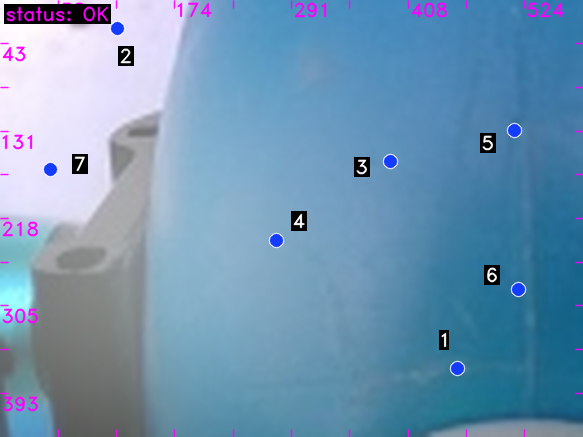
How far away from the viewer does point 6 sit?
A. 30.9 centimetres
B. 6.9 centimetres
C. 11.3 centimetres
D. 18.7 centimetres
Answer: B
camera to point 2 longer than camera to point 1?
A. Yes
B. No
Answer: A
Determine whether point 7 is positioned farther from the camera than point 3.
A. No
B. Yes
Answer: B
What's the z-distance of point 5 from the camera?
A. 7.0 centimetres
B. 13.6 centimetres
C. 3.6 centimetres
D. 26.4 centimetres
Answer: A
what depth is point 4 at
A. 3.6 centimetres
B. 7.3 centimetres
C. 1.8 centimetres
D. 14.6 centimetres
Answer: B
